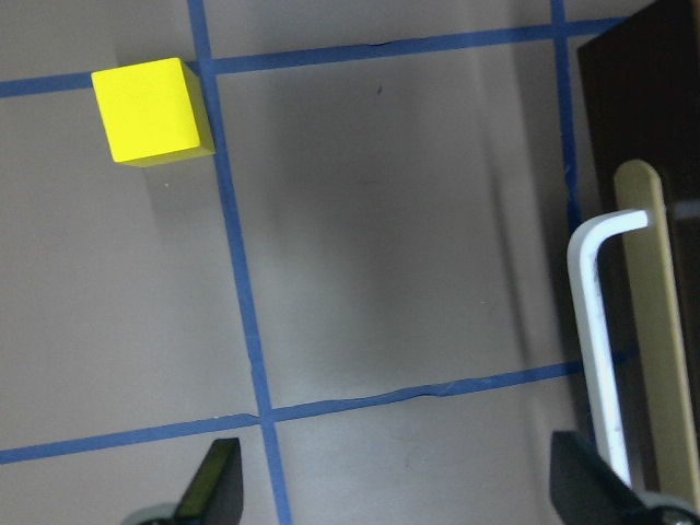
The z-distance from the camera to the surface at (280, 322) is 356 mm.
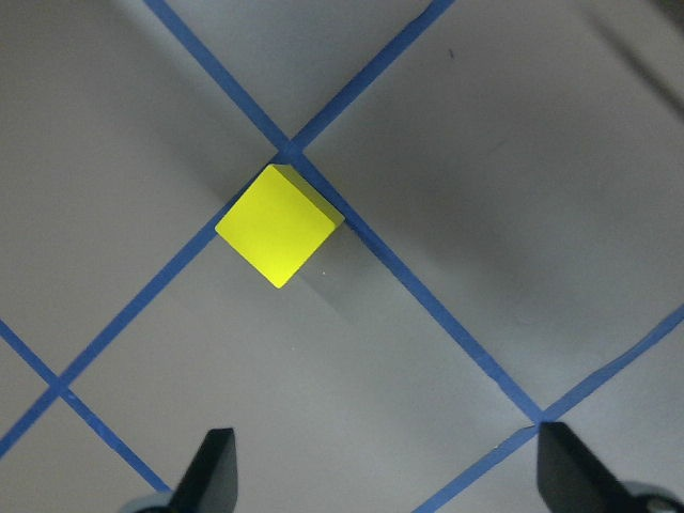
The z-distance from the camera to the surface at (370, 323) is 331 mm.
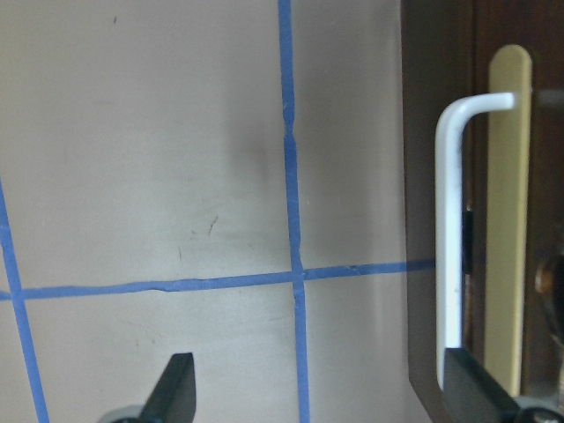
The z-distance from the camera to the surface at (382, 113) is 339 mm.
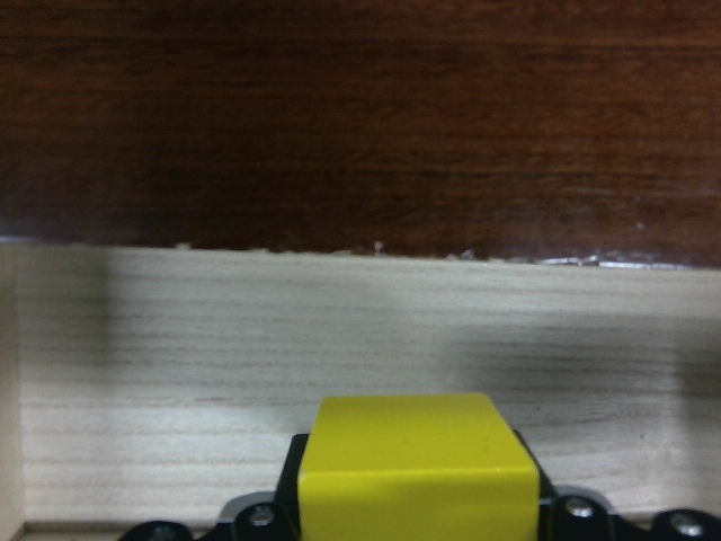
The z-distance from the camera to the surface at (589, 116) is 131 mm.
